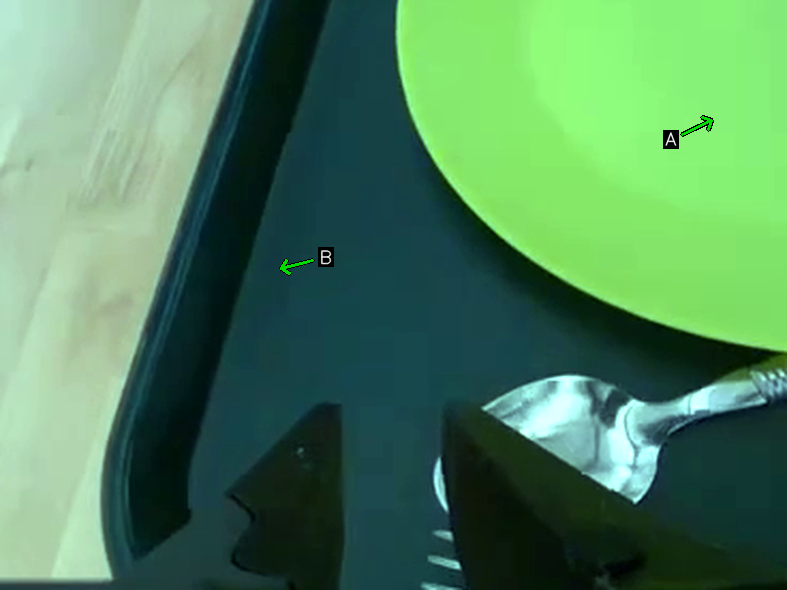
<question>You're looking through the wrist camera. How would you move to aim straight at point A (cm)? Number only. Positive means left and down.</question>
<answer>-11.0, -4.0</answer>
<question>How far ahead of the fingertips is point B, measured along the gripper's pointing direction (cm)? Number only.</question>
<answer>15.3</answer>
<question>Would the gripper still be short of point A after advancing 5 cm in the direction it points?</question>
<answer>yes</answer>
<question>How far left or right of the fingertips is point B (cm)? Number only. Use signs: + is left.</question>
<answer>2.9</answer>
